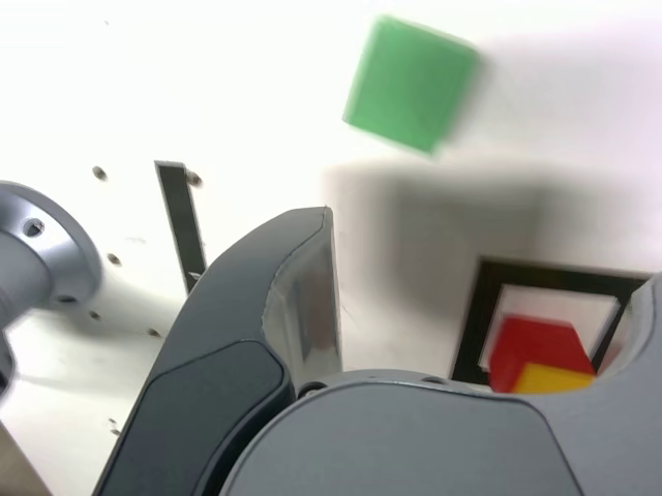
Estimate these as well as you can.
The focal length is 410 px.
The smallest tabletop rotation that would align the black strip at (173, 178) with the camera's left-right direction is 89 degrees.
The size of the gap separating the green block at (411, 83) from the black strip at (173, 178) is 4.4 inches.
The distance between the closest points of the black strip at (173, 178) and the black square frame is 6.8 inches.
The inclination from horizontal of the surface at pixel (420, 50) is 5 degrees.
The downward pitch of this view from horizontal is 56 degrees.
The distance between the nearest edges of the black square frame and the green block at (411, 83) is 3.4 inches.
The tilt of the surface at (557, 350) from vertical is 0 degrees.
